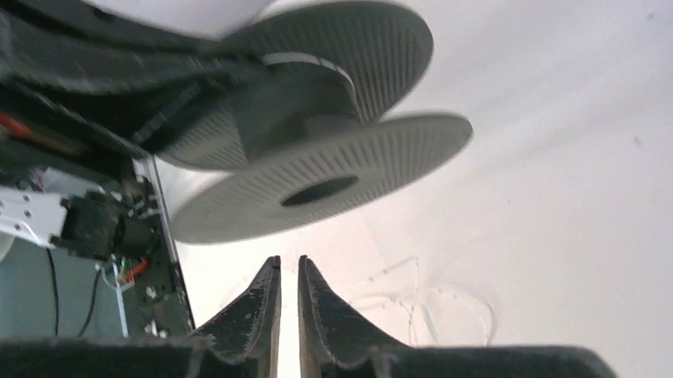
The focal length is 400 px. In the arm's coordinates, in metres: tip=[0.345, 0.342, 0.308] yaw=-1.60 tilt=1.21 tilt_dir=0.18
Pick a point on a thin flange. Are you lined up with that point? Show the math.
Thin flange: at (337, 172)
Where the gripper would land if lowered straight down: (436, 304)
Gap right in the picture ≈ 0.001 m
Gap up in the picture ≈ 0.054 m
Picture right, in the arm's axes = (cos(yaw), sin(yaw)) = (cos(-1.60), sin(-1.60)) = (-0.029, -1.000)
Picture up, in the arm's axes = (-sin(yaw), cos(yaw)) = (1.000, -0.029)
Move = gap right × picture right + gap up × picture up = 0.001 × (-0.029, -1.000) + 0.054 × (1.000, -0.029) = (0.054, -0.003) m
Target = tip + move = (0.345, 0.342) + (0.054, -0.003) = (0.399, 0.339) m
Distance to move = √(0.054² + (-0.003)²) = 0.054 m
Lined up (within 0.02 m)? 0.054 ≥ 0.02, so no
